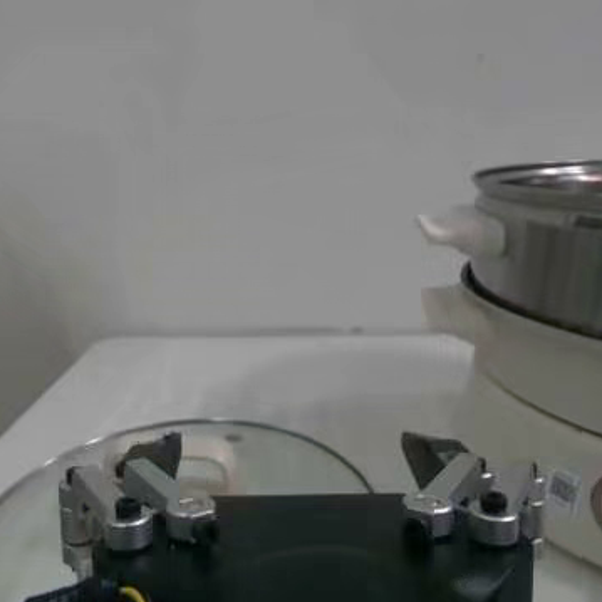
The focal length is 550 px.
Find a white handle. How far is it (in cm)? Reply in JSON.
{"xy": [467, 230], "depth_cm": 33.7}
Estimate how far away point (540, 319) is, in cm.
30.5
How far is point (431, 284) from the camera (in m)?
0.683
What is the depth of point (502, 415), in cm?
35.2
